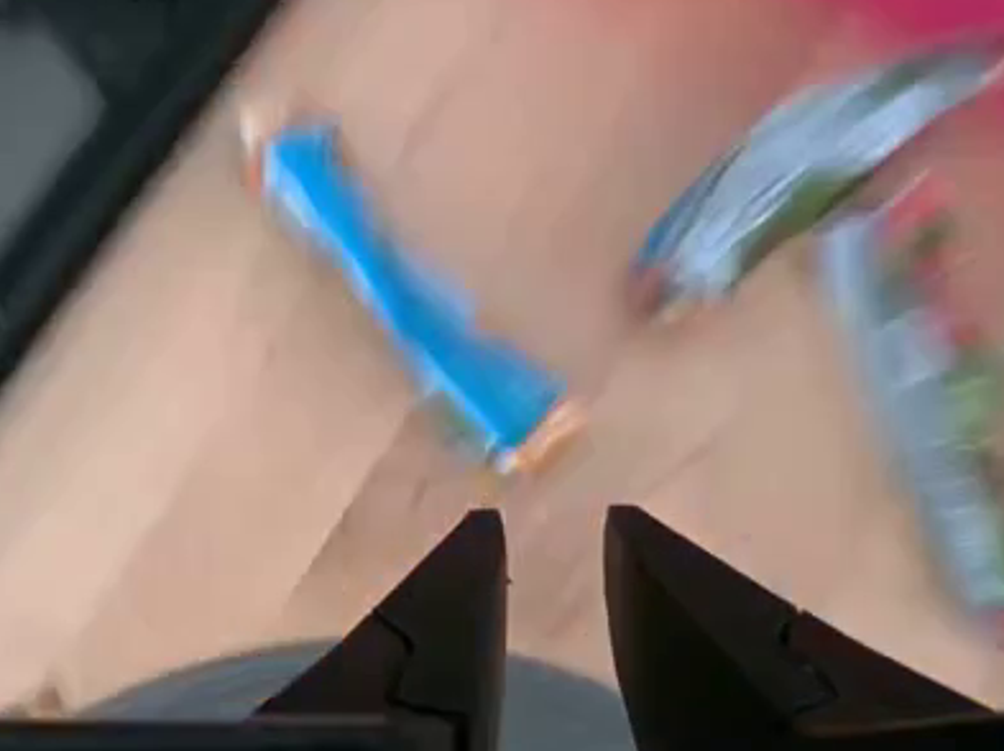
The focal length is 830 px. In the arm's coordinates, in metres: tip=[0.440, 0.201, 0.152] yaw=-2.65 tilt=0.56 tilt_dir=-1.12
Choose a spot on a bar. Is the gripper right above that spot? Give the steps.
Bar: pixel (417, 305)
Going straight down, the gripper lands at: (494, 554)
Gap right in the image: about -0.026 m
Gap up in the image: about 0.083 m
Image right, in the arm's axes = (cos(yaw), sin(yaw)) = (cos(-2.65), sin(-2.65)) = (-0.882, -0.472)
Image up, in the arm's axes = (-sin(yaw), cos(yaw)) = (0.472, -0.882)
Move = gap right * image right + gap up * image up = -0.026 * (-0.882, -0.472) + 0.083 * (0.472, -0.882) = (0.062, -0.061) m
Goal = tip + move = (0.440, 0.201) + (0.062, -0.061) = (0.502, 0.140) m
Length of the move = sqrt(0.062^2 + (-0.061)^2) = 0.087 m
Lined up (within 0.02 m)? 0.087 >= 0.02, so no
